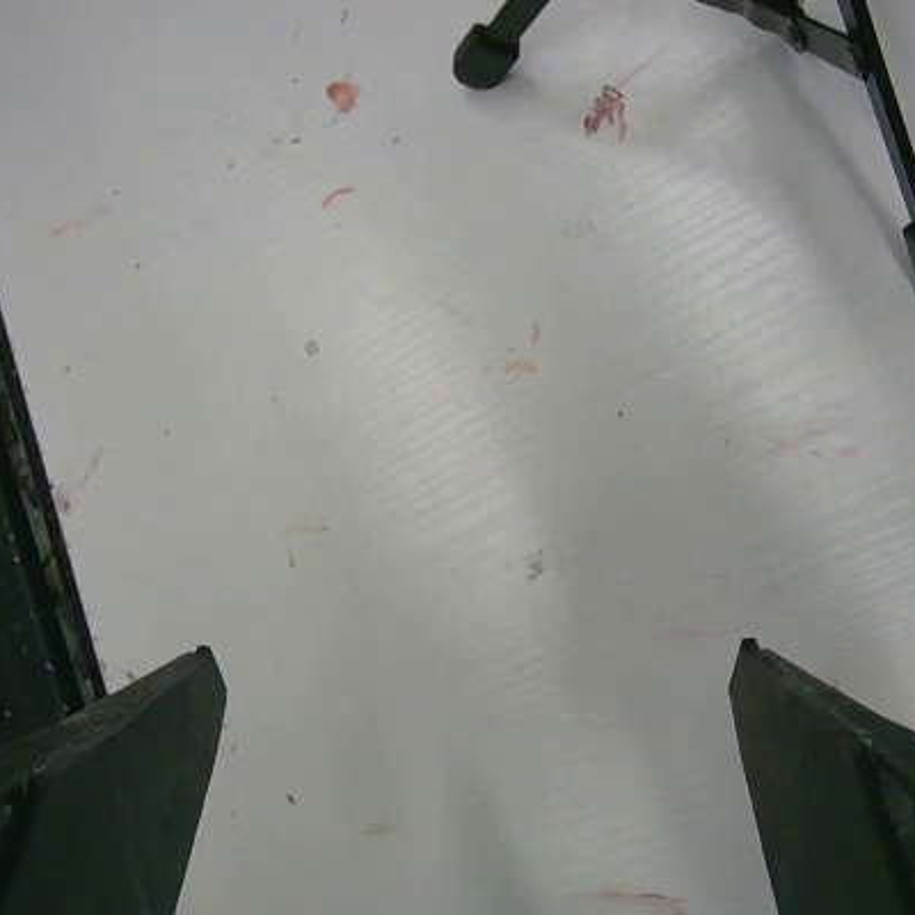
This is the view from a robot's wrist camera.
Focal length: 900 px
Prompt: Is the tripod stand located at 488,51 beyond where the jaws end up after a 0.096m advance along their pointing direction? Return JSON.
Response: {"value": true}

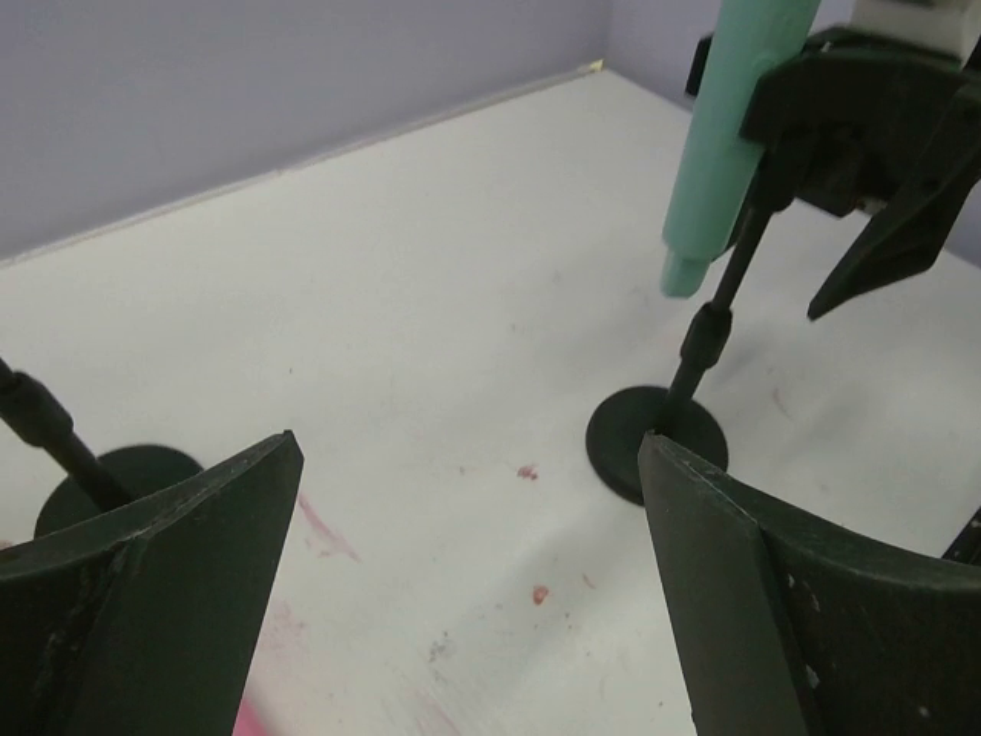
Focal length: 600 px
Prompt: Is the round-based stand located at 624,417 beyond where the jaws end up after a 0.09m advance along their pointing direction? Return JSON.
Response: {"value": true}

